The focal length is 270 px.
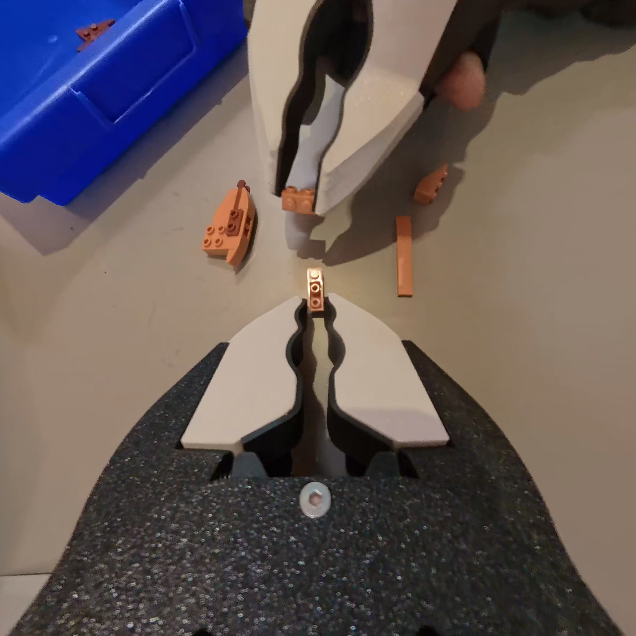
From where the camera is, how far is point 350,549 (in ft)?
0.143

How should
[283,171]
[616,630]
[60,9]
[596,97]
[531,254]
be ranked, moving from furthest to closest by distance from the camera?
1. [60,9]
2. [596,97]
3. [531,254]
4. [283,171]
5. [616,630]

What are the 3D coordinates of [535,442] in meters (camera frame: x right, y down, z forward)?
(0.103, 0.059, 0.126)

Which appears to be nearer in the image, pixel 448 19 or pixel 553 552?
pixel 553 552

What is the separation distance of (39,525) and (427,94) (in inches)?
10.06

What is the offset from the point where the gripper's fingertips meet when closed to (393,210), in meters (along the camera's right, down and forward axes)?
(0.046, -0.055, 0.017)

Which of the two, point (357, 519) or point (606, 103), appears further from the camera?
point (606, 103)

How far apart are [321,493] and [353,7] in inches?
6.80

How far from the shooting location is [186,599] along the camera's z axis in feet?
0.128

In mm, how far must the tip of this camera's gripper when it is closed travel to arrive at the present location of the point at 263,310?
32

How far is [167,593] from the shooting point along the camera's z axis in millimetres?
39

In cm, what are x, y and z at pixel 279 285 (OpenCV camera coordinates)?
(-2.2, -1.9, 15.5)

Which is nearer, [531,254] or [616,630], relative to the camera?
[616,630]

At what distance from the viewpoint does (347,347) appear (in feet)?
0.301

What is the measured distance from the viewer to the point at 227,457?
6.1 cm

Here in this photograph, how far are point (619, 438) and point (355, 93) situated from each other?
189mm

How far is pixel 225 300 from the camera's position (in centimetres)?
15.5

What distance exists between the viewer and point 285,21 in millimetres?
94

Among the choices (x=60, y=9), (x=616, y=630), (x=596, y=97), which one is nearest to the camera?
(x=616, y=630)

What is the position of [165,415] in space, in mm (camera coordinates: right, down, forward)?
(-40, 26, 70)

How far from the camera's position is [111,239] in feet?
0.560

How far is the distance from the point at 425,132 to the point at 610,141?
4.28 inches

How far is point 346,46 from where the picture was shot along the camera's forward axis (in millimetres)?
122

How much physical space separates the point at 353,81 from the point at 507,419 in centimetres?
15.9

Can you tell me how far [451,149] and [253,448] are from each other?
0.199m

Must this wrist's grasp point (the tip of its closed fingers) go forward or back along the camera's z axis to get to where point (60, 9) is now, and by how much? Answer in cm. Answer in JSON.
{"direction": "forward", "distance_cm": 8.0}

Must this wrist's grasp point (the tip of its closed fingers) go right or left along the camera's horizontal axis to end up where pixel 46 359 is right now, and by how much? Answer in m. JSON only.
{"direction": "left", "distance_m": 0.156}
